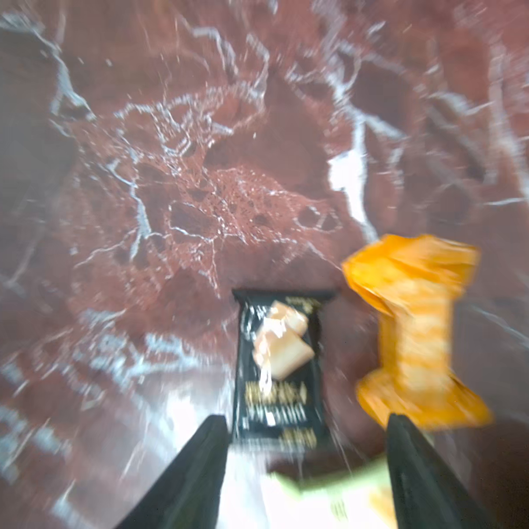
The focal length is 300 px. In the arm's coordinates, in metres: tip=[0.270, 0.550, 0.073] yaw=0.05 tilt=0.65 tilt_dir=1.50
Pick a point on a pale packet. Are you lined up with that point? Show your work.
Pale packet: pixel (329, 491)
Where the gripper would land if lowered straight down: (298, 393)
Offset right in the image ~ 0.015 m
Offset up in the image ~ -0.040 m
Image right, in the arm's axes = (cos(yaw), sin(yaw)) = (cos(0.05), sin(0.05)) = (0.999, 0.050)
Image up, in the arm's axes = (-sin(yaw), cos(yaw)) = (-0.050, 0.999)
Move = offset right * image right + offset up * image up = 0.015 * (0.999, 0.050) + (-0.040) * (-0.050, 0.999) = (0.017, -0.039) m
Goal = tip + move = (0.270, 0.550) + (0.017, -0.039) = (0.287, 0.511) m
Length of the move = sqrt(0.017**2 + (-0.039)**2) = 0.043 m
Lined up (within 0.02 m)? 0.043 >= 0.02, so no
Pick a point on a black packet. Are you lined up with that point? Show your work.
Black packet: pixel (280, 361)
Where the gripper would land if lowered straight down: (298, 393)
Offset right in the image ~ -0.009 m
Offset up in the image ~ 0.014 m
Image right, in the arm's axes = (cos(yaw), sin(yaw)) = (cos(0.05), sin(0.05)) = (0.999, 0.050)
Image up, in the arm's axes = (-sin(yaw), cos(yaw)) = (-0.050, 0.999)
Move = offset right * image right + offset up * image up = -0.009 * (0.999, 0.050) + 0.014 * (-0.050, 0.999) = (-0.010, 0.014) m
Goal = tip + move = (0.270, 0.550) + (-0.010, 0.014) = (0.260, 0.564) m
Length of the move = sqrt((-0.010)**2 + 0.014**2) = 0.017 m
Lined up (within 0.02 m)? 0.017 < 0.02, so yes
